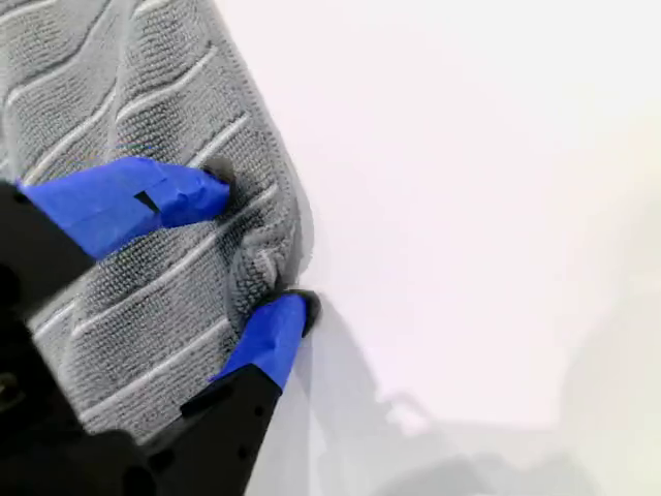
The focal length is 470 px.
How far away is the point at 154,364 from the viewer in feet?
0.54

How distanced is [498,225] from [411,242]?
2.4 cm

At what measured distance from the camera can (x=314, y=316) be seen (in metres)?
0.15

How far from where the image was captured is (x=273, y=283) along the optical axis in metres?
0.15

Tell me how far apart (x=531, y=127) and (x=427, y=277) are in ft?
0.16

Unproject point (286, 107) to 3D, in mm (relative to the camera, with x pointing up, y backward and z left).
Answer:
(45, -151, 15)

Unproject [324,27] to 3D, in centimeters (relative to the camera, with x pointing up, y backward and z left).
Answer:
(6.8, -14.6, 0.3)

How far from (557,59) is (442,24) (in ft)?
0.11

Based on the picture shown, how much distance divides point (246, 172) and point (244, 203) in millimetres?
10

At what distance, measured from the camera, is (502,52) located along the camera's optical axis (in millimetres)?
125

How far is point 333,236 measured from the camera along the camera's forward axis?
146 millimetres

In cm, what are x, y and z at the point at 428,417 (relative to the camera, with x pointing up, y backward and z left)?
(-4.9, -13.6, -2.7)

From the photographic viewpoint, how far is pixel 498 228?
127 millimetres

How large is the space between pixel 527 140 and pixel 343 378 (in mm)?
87

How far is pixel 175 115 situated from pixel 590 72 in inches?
4.91

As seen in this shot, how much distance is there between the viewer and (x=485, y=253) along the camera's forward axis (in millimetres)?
128

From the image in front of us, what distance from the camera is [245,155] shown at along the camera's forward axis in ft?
0.51

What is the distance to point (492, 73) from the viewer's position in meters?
0.13
